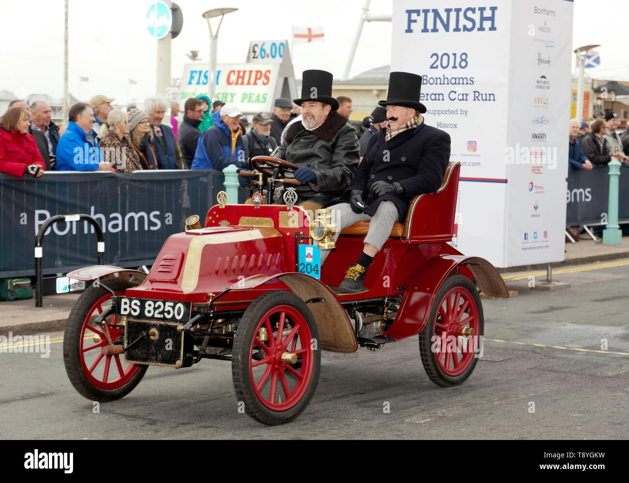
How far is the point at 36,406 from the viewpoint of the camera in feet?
19.9

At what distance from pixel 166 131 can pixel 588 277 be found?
652 cm

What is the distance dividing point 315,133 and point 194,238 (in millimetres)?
1648

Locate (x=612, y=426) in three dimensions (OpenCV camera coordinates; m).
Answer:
(1.88, 1.17, 5.55)

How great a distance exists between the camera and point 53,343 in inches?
327

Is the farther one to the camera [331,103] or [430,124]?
[430,124]

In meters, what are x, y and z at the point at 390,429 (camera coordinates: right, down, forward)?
(0.47, 1.17, 5.48)

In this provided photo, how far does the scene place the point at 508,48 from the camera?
1041cm

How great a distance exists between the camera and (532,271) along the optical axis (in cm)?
1376

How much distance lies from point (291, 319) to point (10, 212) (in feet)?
17.3

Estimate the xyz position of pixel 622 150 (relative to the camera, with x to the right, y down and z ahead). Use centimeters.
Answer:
(657, -195, 1875)

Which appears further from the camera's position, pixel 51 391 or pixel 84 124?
pixel 84 124

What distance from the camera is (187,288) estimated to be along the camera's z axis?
18.0 feet

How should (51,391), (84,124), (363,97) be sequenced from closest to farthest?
1. (51,391)
2. (84,124)
3. (363,97)

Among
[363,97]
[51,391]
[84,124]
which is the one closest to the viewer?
[51,391]

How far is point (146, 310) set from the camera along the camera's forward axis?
18.2ft

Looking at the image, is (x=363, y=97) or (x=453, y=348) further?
(x=363, y=97)

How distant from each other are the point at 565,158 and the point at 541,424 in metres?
6.69

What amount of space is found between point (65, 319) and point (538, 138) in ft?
20.0

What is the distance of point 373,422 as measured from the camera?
566 cm

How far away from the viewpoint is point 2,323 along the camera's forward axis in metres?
8.61

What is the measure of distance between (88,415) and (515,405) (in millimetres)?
2890

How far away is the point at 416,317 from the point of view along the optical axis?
6.48m
